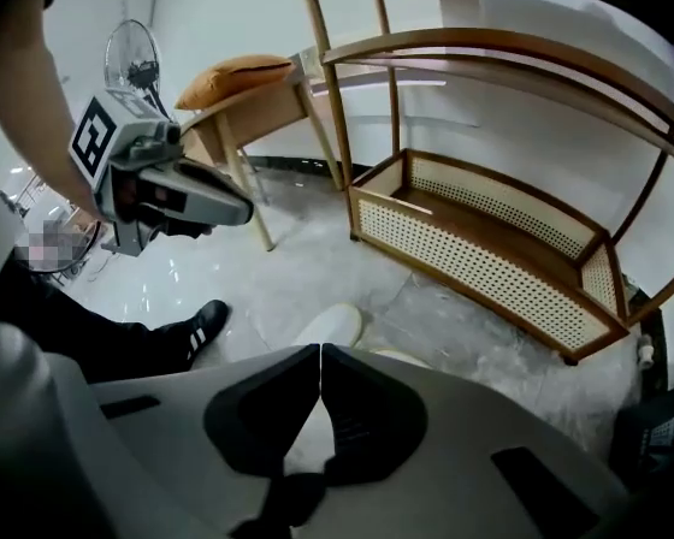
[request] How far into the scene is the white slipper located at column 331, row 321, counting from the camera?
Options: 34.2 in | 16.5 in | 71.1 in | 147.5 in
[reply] 16.5 in
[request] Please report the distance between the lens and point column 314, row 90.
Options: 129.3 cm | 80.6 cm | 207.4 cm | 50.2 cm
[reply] 50.2 cm
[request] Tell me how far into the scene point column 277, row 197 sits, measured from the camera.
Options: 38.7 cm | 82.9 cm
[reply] 82.9 cm
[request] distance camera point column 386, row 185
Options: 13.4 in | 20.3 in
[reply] 20.3 in
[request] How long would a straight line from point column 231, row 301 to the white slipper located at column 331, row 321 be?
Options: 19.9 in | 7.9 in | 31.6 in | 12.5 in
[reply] 12.5 in
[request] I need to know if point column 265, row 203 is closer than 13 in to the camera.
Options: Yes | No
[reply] No
